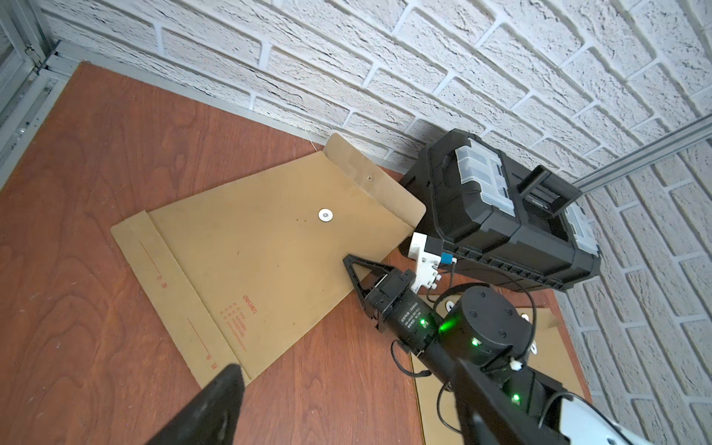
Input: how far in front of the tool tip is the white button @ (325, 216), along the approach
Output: About 34.8 centimeters, forward only.
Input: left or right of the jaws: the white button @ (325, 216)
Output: The answer is left.
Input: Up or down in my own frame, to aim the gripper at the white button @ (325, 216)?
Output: It's down in the gripper's frame.
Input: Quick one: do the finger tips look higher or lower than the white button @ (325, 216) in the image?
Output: In the image, the finger tips appear lower than the white button @ (325, 216).
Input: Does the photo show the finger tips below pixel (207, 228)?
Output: Yes.
